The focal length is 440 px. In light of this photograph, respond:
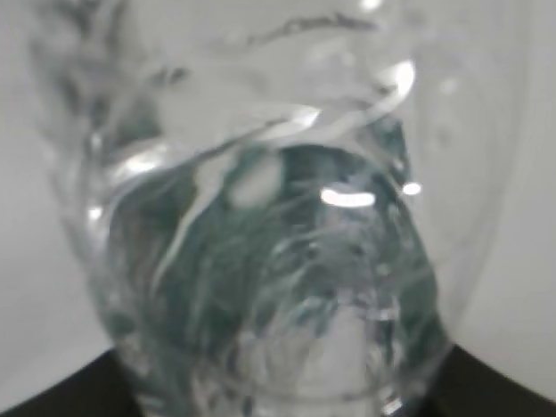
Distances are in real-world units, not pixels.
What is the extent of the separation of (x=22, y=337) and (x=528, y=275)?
0.397 meters

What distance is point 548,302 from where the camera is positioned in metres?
0.408

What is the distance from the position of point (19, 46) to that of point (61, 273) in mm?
114

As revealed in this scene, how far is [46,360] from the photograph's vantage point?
225mm

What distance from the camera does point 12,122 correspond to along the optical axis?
8.26 inches

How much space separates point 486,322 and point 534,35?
26.1cm

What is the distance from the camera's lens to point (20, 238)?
214mm

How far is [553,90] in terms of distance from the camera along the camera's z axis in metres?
0.380

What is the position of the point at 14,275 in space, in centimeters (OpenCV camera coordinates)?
(-12.5, 3.2, 21.3)

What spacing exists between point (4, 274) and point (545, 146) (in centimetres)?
41.5

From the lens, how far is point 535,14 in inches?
14.61

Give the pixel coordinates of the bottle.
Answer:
(264, 247)

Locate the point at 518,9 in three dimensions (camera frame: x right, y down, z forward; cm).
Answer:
(20.9, -17.3, 37.6)

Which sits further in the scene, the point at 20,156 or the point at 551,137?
the point at 551,137

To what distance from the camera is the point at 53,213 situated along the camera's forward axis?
224 mm

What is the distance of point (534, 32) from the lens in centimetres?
37.6
